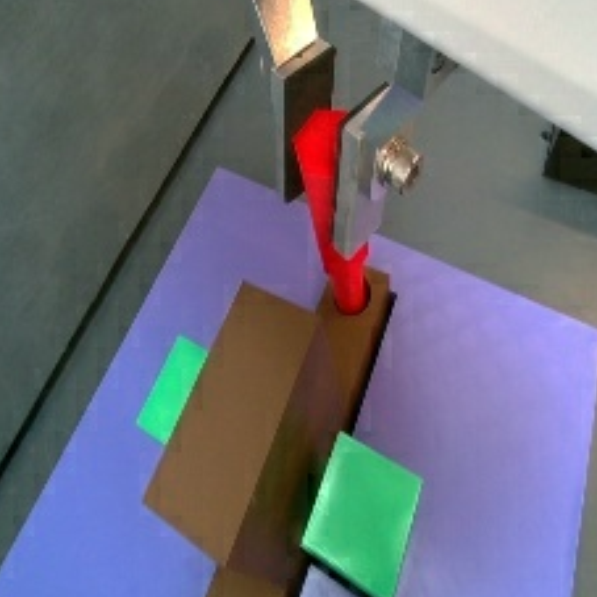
The depth at the brown bar located at (245, 422) is 12.1cm.
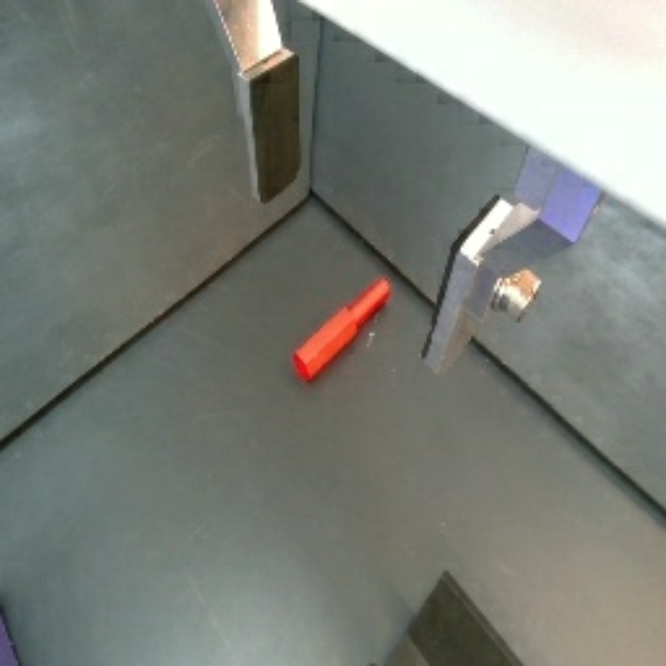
The depth at the fixture located at (329, 342) is 33.4cm.
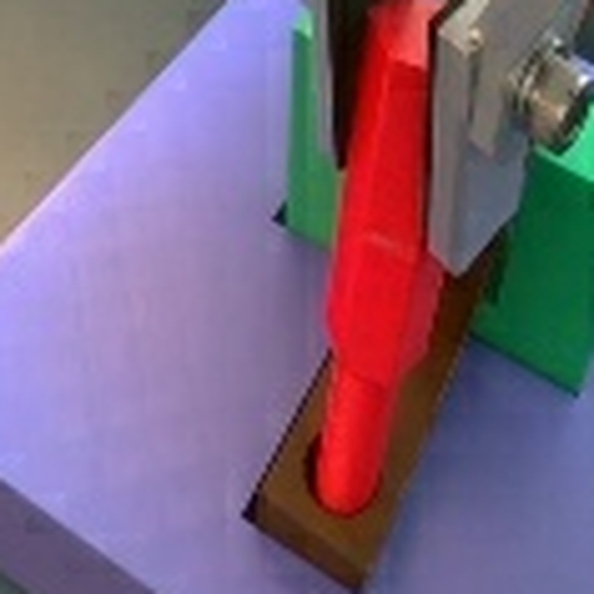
The depth at the board located at (98, 395) is 21.6cm.
